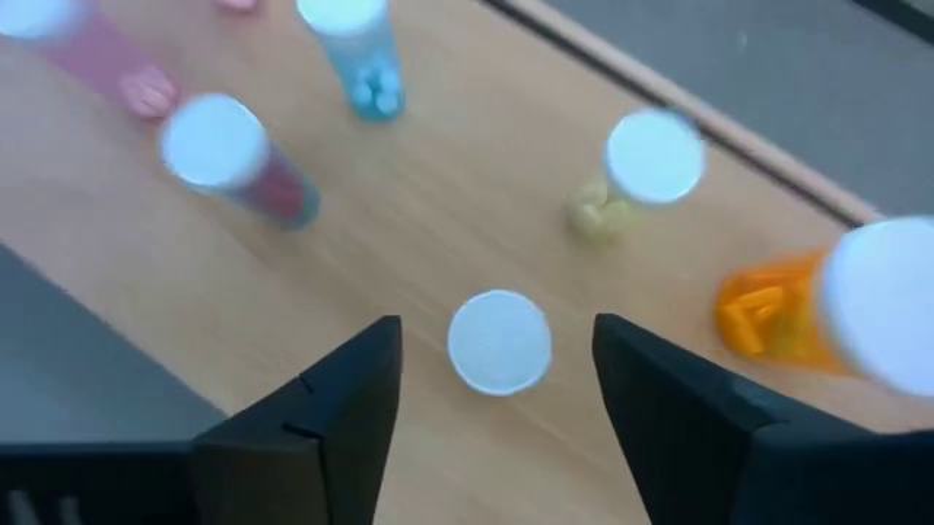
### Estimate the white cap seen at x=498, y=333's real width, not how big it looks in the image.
1.0 inches.

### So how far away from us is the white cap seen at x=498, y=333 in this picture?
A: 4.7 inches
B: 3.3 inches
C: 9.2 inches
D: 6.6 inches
A

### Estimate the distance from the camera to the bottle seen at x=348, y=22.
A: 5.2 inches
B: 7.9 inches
A

